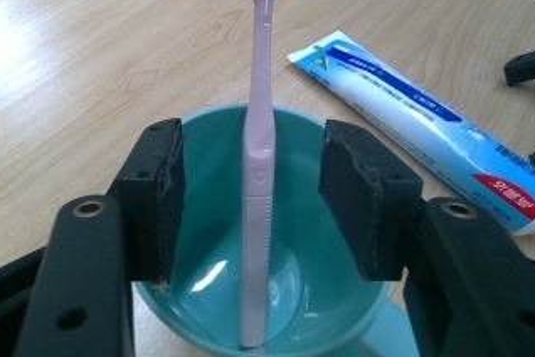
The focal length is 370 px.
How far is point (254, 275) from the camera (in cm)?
14.6
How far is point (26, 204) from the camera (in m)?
0.220
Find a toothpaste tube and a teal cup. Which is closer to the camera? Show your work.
Toothpaste tube: pixel (470, 159), depth ~ 21.7 cm
Teal cup: pixel (342, 330), depth ~ 10.6 cm
Comparison: 10.6 < 21.7
Closer to the camera: teal cup
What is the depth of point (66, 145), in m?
0.243
